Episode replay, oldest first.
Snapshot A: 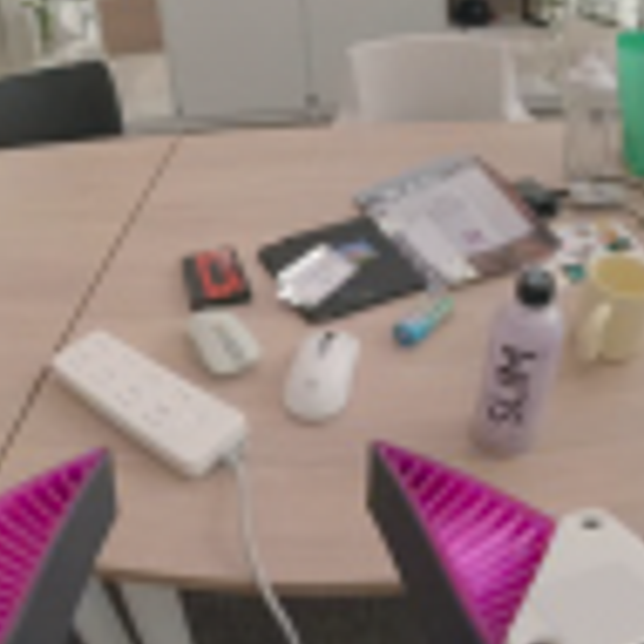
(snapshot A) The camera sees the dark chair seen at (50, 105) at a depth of 149.6 centimeters.
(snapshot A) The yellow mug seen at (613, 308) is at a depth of 56.8 centimeters.
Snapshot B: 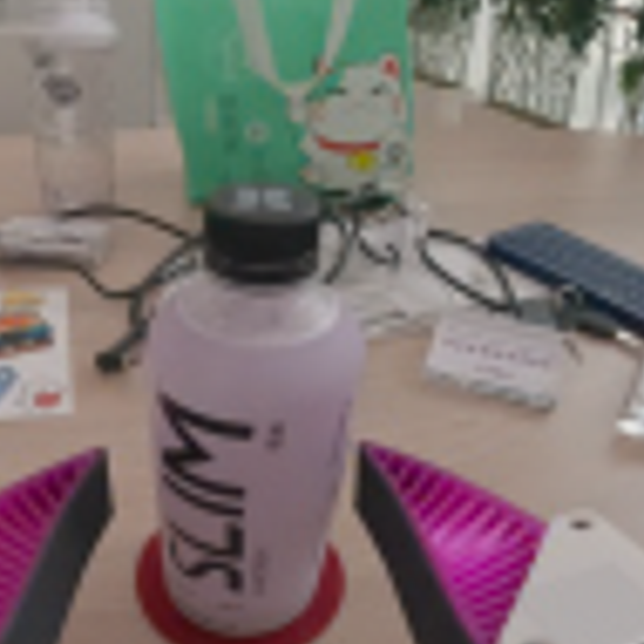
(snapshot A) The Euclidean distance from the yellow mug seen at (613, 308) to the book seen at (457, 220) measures 31.5 centimeters.
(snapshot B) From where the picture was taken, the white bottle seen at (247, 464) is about 15.9 centimeters away.
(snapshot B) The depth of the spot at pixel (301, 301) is 15.3 centimeters.
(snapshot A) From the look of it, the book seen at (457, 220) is 83.0 centimeters from the camera.
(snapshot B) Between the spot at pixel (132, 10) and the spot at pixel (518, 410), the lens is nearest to the spot at pixel (518, 410).
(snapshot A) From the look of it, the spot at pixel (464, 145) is 112.8 centimeters from the camera.
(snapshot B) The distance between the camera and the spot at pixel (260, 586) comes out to 19.2 centimeters.
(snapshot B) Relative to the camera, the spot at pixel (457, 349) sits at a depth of 39.4 centimeters.
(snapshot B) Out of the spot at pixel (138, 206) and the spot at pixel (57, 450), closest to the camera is the spot at pixel (57, 450).
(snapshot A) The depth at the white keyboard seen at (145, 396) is 56.0 centimeters.
